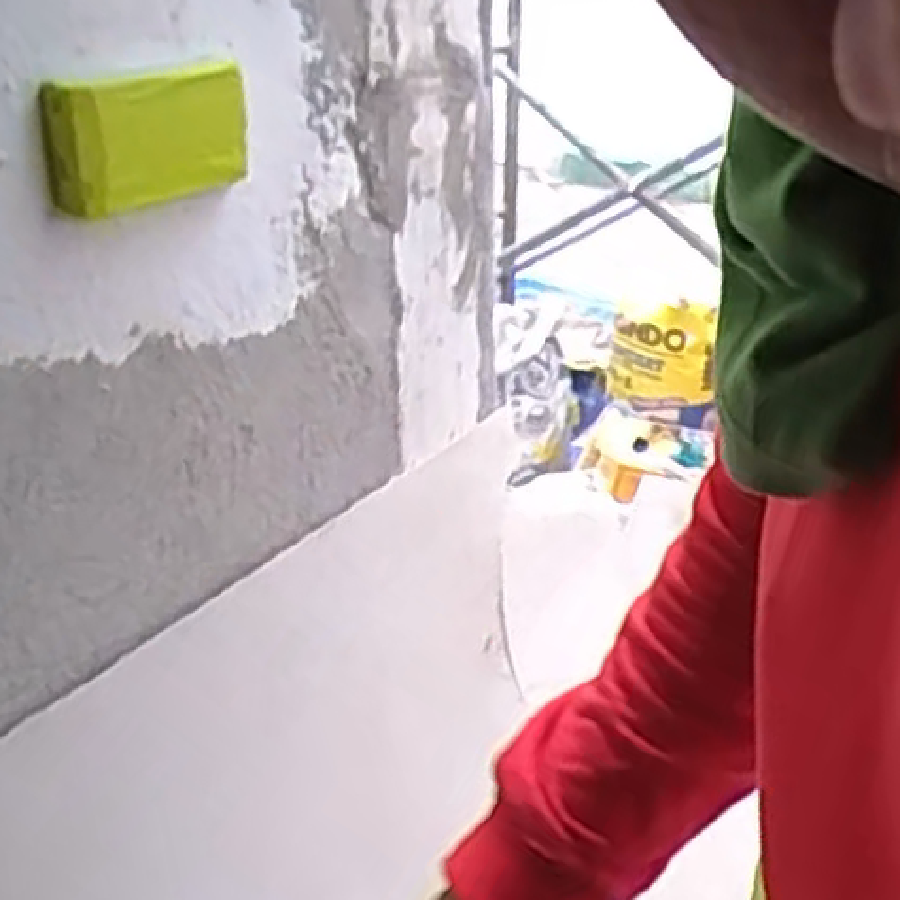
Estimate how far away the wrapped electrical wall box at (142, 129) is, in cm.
67.3
